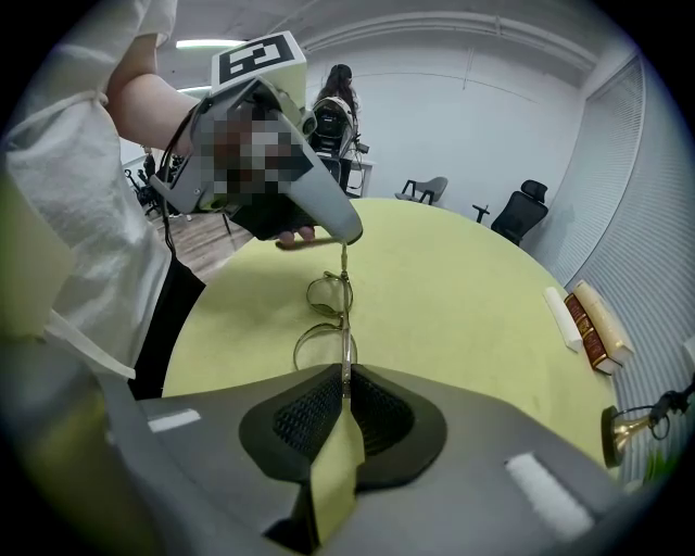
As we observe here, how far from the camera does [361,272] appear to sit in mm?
224

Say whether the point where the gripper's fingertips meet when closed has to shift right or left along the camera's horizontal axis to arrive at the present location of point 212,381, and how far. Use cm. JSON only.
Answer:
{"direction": "left", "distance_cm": 10.7}

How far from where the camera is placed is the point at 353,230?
118 millimetres

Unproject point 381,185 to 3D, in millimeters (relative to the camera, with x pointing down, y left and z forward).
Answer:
(-1584, -569, 2447)

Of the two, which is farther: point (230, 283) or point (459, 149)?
point (459, 149)

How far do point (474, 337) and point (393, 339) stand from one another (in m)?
0.108

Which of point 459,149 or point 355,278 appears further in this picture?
point 459,149

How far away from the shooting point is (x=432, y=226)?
1.326 feet

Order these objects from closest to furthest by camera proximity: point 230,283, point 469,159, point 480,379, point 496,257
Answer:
point 480,379, point 230,283, point 496,257, point 469,159

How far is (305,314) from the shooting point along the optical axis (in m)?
0.165

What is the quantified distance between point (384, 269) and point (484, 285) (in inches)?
7.68

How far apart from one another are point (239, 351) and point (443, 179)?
233.4 centimetres

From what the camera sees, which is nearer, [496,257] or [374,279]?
[374,279]

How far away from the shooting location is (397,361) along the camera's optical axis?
0.139 m

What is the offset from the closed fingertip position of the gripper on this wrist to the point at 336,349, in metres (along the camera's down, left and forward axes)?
(0.009, 0.003, 0.037)

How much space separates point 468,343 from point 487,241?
1.459 ft

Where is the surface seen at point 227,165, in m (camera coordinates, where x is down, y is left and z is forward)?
(-0.077, 0.080, 0.081)

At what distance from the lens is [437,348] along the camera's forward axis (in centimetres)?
15.1

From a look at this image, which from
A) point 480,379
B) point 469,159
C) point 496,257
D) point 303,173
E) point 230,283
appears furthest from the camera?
point 469,159

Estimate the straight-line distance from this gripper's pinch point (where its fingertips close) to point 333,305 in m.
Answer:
0.076

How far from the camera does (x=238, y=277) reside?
0.191 metres

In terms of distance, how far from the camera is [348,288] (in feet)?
0.645

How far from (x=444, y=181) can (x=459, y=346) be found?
7.099 ft

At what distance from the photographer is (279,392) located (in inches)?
2.60

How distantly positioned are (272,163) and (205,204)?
6.3 centimetres

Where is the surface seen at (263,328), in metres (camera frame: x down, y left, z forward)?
(0.046, 0.082, 0.147)

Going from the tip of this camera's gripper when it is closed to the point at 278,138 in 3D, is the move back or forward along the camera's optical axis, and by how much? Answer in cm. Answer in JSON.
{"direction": "back", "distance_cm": 2.9}
